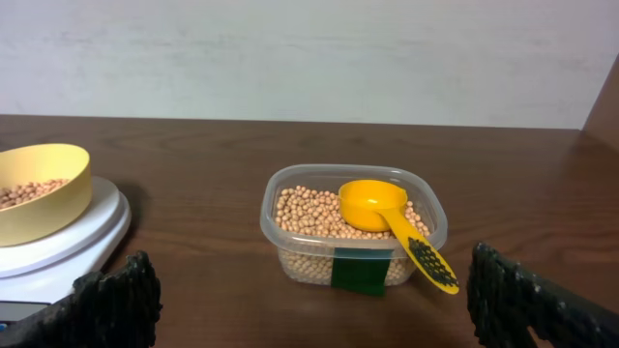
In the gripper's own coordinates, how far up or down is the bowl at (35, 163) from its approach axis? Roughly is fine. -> down 6cm
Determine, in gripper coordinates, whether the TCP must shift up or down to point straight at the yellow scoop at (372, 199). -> down
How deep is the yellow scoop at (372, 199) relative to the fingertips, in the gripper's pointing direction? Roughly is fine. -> approx. 20cm
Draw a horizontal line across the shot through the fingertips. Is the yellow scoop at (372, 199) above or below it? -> above
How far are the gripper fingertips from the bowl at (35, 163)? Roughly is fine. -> approx. 37cm
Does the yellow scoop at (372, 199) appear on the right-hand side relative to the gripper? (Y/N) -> Y
